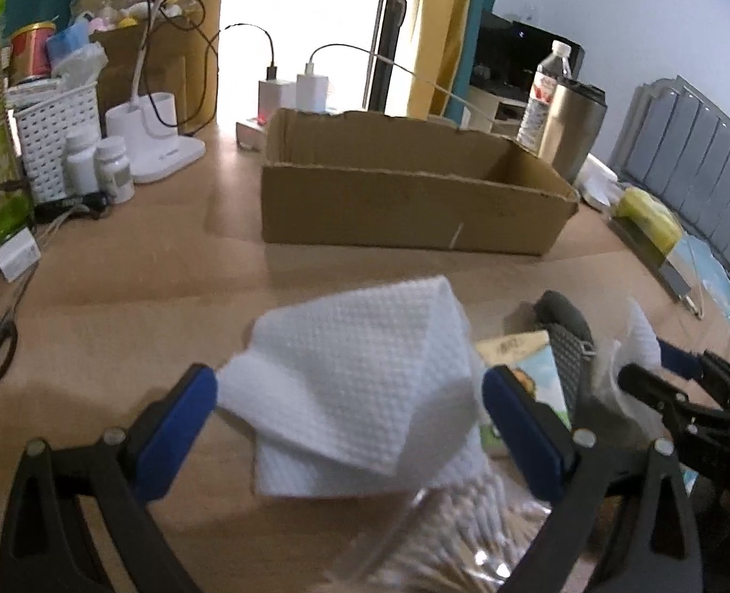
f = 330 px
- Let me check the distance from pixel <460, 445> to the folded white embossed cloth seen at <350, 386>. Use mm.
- approx. 49 millimeters
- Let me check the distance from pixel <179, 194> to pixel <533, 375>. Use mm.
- approx. 310 millimeters
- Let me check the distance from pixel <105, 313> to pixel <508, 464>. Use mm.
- approx. 253 millimeters
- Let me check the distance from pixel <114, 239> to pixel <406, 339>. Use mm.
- approx. 238 millimeters
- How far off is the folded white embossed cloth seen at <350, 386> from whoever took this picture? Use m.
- approx. 0.125 meters
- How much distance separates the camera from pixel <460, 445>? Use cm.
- approx. 11.0 centimeters
